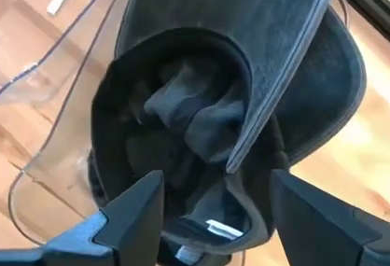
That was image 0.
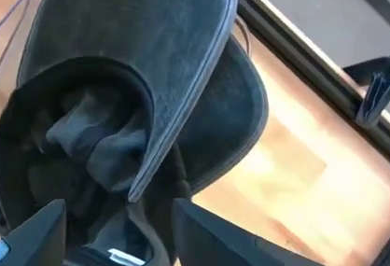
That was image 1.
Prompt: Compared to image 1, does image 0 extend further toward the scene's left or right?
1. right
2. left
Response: 2

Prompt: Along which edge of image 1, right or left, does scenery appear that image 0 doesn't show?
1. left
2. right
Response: 2

